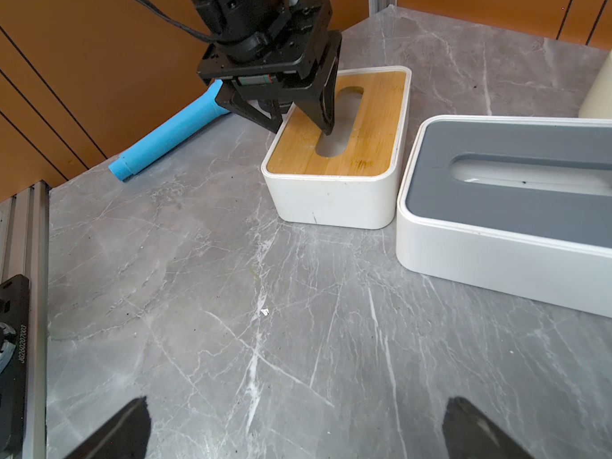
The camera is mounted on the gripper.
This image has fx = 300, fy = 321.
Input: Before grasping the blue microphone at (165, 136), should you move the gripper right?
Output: nope
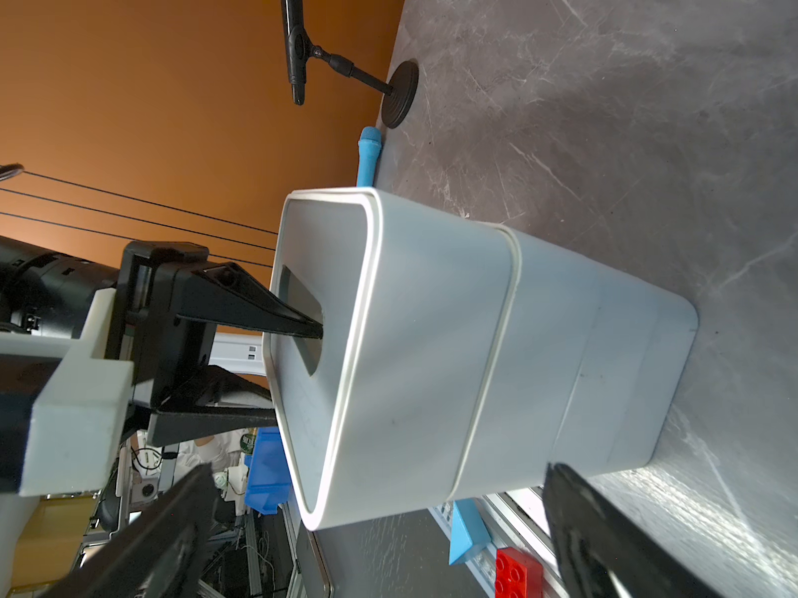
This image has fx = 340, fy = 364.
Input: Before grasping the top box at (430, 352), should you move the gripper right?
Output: yep
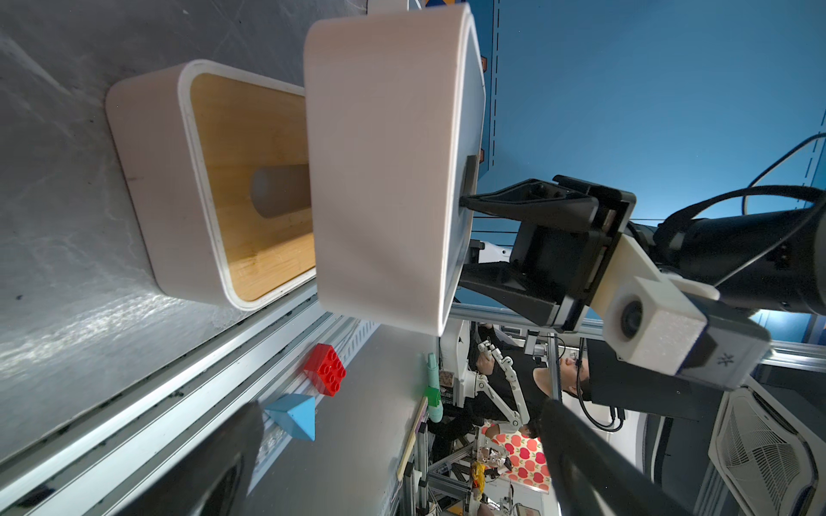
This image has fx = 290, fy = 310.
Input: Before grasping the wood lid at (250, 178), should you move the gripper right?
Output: nope
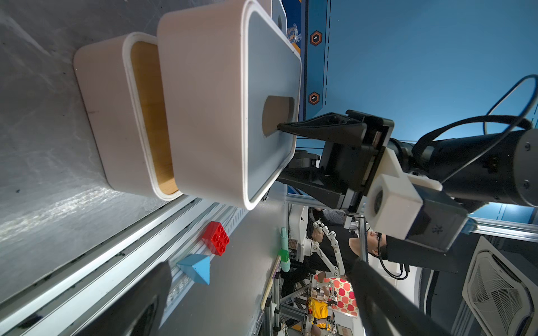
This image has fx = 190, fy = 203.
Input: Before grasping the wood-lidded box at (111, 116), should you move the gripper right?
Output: nope
